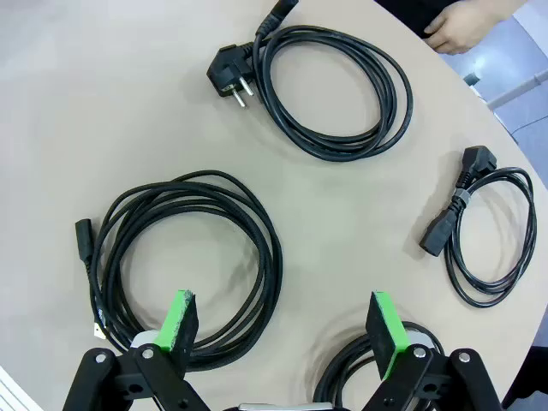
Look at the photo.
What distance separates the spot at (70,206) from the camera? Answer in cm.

Depth: 22.8 centimeters.

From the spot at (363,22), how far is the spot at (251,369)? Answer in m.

Roughly 0.375 meters.

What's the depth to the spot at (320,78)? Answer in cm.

About 27.9 centimeters from the camera.

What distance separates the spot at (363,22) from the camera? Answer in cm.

Roughly 29.8 centimeters.

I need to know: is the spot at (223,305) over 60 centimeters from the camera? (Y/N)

N.

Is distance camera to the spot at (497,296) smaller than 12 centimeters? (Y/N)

N.

